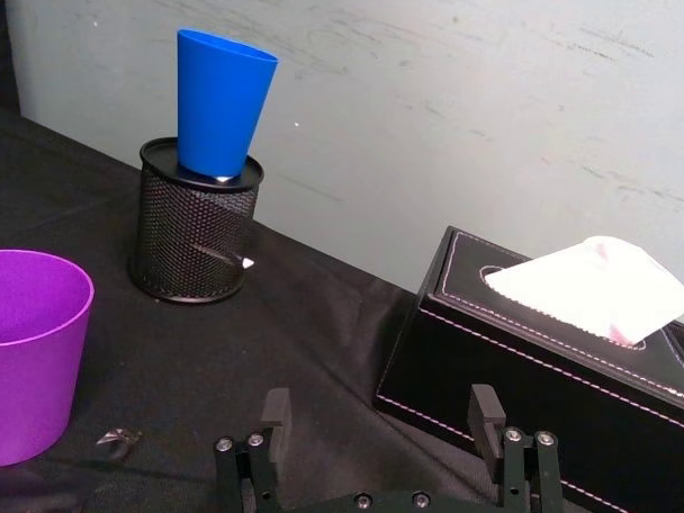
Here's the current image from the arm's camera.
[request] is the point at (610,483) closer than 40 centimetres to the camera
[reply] Yep
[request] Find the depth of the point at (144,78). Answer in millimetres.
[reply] Roughly 768 millimetres from the viewpoint.
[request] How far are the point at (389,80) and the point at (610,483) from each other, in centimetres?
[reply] Looks like 53.6 centimetres.
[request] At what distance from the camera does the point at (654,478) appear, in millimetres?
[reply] Approximately 254 millimetres.
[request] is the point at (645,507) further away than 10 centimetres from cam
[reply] Yep
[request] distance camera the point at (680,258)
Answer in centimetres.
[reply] Its depth is about 57.5 centimetres.
